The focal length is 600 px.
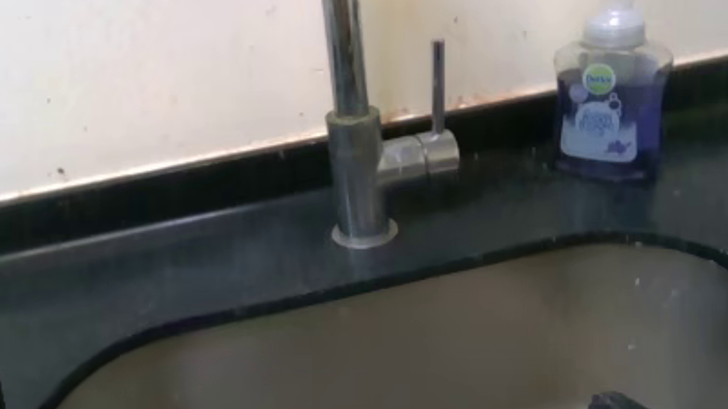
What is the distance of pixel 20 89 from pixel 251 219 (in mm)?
202

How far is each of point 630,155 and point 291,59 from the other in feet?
0.880

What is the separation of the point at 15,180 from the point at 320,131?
0.251m

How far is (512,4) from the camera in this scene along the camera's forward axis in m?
0.505

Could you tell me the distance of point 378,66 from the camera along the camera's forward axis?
0.495m

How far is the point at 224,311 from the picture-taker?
1.235ft

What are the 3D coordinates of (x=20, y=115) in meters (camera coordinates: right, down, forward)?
(-0.263, -0.069, 0.427)

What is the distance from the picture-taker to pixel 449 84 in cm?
51.8

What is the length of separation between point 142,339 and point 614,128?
36.9cm

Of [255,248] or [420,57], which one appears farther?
[420,57]

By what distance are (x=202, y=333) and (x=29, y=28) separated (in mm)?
255

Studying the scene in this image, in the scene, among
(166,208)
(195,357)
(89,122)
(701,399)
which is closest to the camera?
(195,357)

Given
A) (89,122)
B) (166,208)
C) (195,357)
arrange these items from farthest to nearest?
(166,208), (89,122), (195,357)

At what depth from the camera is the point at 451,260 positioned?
1.327 feet

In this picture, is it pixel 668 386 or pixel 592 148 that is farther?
pixel 592 148

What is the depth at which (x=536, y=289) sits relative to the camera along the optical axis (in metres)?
0.431

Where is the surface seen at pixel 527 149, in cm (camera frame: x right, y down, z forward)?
(14.0, -4.7, 53.8)

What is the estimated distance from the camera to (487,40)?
51.2 centimetres

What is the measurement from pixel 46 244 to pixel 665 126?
54.4 centimetres

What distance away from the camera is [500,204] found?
1.518 ft

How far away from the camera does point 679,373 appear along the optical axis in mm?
420

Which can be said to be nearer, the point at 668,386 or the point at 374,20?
the point at 668,386

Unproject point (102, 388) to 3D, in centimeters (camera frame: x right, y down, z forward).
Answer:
(-15.9, 11.2, 34.5)
